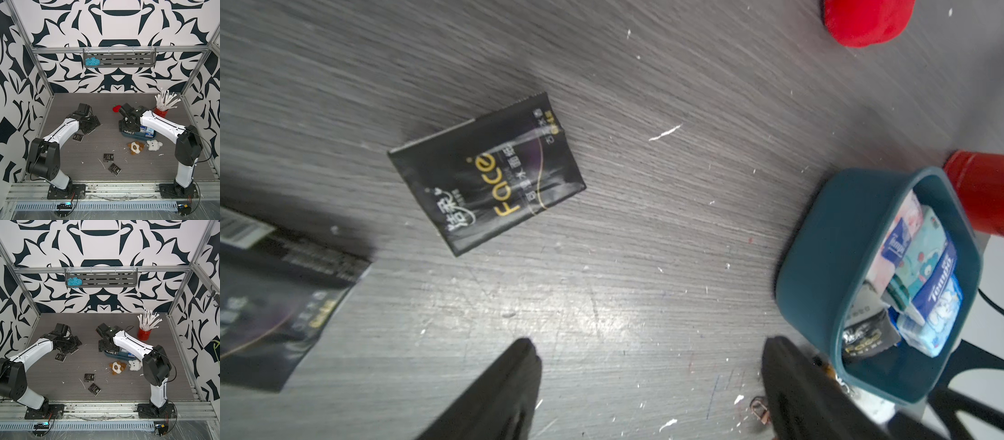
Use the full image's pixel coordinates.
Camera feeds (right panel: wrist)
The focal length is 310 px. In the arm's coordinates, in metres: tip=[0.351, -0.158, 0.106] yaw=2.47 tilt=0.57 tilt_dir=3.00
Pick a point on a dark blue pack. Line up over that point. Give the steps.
Dark blue pack: pixel (937, 280)
Going straight down, the gripper lands at: (568, 252)
Gap right in the picture ≈ 0.311 m
Gap up in the picture ≈ -0.065 m
Picture right, in the arm's axes = (cos(yaw), sin(yaw)) = (cos(2.47), sin(2.47)) = (-0.783, 0.622)
Picture up, in the arm's axes = (-sin(yaw), cos(yaw)) = (-0.622, -0.783)
Move = gap right · picture right + gap up · picture up = 0.311 · (-0.783, 0.622) + (-0.065) · (-0.622, -0.783) = (-0.203, 0.244) m
New position = tip + move = (0.351, -0.158) + (-0.203, 0.244) = (0.148, 0.086) m
Distance to move = √((-0.203)² + 0.244²) = 0.317 m
Lined up already (within 0.02 m)? 0.317 ≥ 0.02, so no
